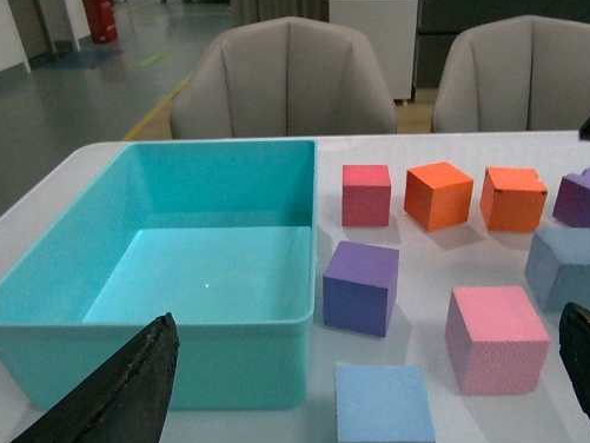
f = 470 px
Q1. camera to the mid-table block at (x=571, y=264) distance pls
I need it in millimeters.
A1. 415 mm

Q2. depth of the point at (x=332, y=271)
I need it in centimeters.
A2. 41.8 cm

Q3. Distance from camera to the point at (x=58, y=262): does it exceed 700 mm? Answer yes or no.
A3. no

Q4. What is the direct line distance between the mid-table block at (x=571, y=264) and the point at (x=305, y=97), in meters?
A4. 0.776 m

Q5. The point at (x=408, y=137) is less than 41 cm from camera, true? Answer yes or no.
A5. no

